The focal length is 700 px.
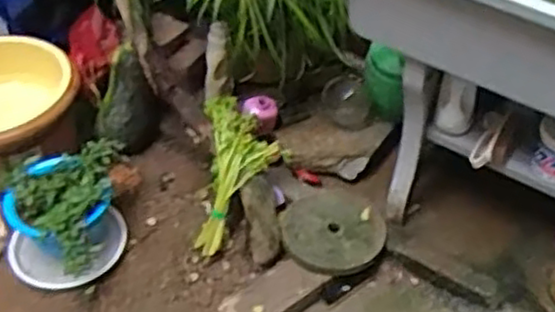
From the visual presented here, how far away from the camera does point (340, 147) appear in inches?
72.05

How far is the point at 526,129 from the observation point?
4.656 feet

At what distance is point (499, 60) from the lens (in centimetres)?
123.1

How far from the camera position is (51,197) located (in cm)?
157.5

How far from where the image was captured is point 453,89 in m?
1.45

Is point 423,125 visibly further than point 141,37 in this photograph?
No

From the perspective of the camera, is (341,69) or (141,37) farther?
(341,69)

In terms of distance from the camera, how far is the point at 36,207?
157.4 centimetres

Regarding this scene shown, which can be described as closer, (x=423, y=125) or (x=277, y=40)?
(x=423, y=125)

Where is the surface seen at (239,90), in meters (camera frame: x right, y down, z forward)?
(-0.098, -0.173, 1.855)

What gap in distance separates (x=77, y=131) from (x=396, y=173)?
784 millimetres

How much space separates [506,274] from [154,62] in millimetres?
981

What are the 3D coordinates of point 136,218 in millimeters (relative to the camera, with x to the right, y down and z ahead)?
(-343, 151, 1773)

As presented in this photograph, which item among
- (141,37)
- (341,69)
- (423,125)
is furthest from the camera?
(341,69)

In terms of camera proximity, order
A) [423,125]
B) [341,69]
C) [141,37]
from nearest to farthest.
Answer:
[423,125] < [141,37] < [341,69]

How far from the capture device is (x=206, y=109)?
1.66m

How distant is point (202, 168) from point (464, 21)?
849mm

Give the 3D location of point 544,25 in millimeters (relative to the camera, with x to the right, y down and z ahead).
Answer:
(430, -210, 1087)

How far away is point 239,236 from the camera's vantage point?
1.71 m

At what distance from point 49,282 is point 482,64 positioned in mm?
1029

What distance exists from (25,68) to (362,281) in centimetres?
101.0

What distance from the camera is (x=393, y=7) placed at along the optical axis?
1269 mm

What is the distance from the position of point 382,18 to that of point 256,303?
661mm
